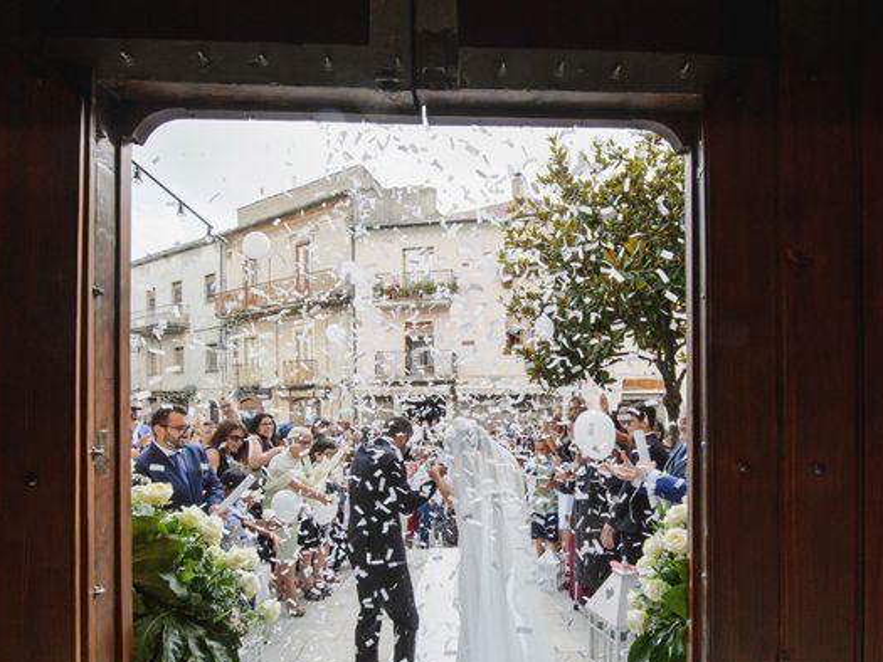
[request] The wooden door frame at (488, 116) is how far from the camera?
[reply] I'd estimate 219.1 centimetres.
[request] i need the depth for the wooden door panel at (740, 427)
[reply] Roughly 198.1 centimetres from the viewpoint.
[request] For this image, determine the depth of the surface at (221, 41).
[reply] Close to 192.3 centimetres.
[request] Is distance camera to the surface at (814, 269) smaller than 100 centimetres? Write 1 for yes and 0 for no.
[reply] 0
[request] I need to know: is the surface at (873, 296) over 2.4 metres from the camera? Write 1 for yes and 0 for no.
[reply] 0
